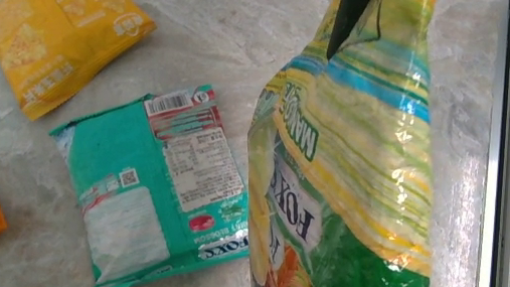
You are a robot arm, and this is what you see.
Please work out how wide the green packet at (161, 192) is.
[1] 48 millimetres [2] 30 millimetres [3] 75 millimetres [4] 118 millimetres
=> 4
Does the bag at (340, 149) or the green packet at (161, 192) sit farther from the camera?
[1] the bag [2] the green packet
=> 2
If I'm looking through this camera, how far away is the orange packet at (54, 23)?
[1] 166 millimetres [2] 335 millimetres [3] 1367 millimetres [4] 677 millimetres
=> 2
